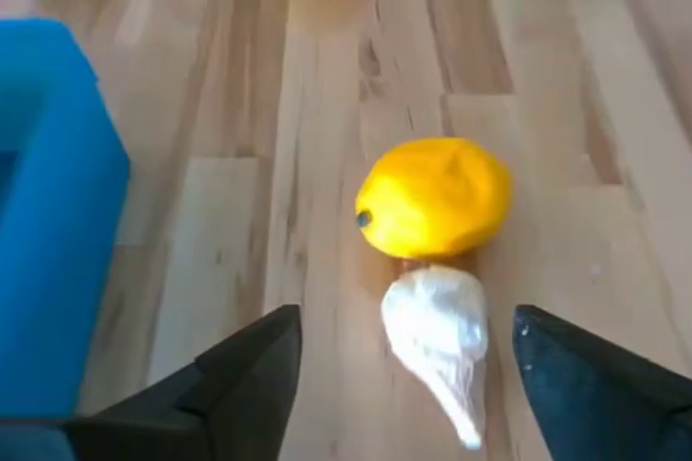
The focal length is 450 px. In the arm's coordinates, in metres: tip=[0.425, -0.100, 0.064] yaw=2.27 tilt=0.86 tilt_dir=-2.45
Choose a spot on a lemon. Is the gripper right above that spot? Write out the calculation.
Lemon: pixel (431, 196)
Spot straight below the gripper: (397, 391)
Gap right in the picture ≈ 0.011 m
Gap up in the picture ≈ 0.058 m
Picture right, in the arm's axes = (cos(yaw), sin(yaw)) = (cos(2.27), sin(2.27)) = (-0.644, 0.765)
Picture up, in the arm's axes = (-sin(yaw), cos(yaw)) = (-0.765, -0.644)
Move = gap right × picture right + gap up × picture up = 0.011 × (-0.644, 0.765) + 0.058 × (-0.765, -0.644) = (-0.051, -0.029) m
Goal = tip + move = (0.425, -0.100) + (-0.051, -0.029) = (0.374, -0.129) m
Distance to move = √((-0.051)² + (-0.029)²) = 0.059 m
Lined up (within 0.02 m)? 0.059 ≥ 0.02, so no
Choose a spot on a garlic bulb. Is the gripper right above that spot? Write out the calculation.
Garlic bulb: pixel (438, 336)
Spot straight below the gripper: (397, 391)
Gap right in the picture ≈ 0.014 m
Gap up in the picture ≈ 0.015 m
Picture right, in the arm's axes = (cos(yaw), sin(yaw)) = (cos(2.27), sin(2.27)) = (-0.644, 0.765)
Picture up, in the arm's axes = (-sin(yaw), cos(yaw)) = (-0.765, -0.644)
Move = gap right × picture right + gap up × picture up = 0.014 × (-0.644, 0.765) + 0.015 × (-0.765, -0.644) = (-0.020, 0.001) m
Goal = tip + move = (0.425, -0.100) + (-0.020, 0.001) = (0.405, -0.099) m
Distance to move = √((-0.020)² + 0.001²) = 0.02002 m
Lined up (within 0.02 m)? 0.02002 ≥ 0.02, so no
